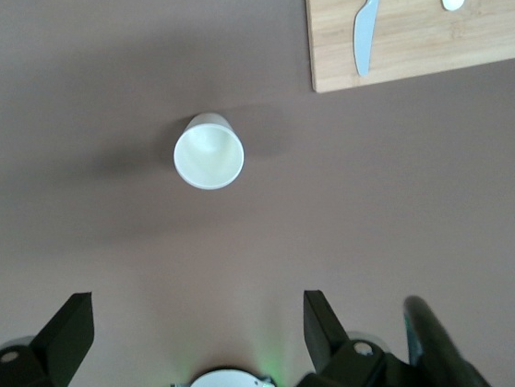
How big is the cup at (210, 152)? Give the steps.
Real size ≈ 8.2 cm
Endpoints: (190, 184), (229, 125)
Apparent size = √((229 − 190)² + (184 − 125)²) = 71 px
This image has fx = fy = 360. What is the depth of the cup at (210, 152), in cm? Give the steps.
Distance = focal length × real size ÷ apparent size = 360 × 8.2 ÷ 71 = 41.6 cm
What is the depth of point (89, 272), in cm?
54.7
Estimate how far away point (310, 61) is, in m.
0.43
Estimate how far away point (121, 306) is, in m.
0.58
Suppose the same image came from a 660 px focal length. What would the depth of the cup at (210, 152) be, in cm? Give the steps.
Distance = focal length × real size ÷ apparent size = 660 × 8.2 ÷ 71 = 76.2 cm
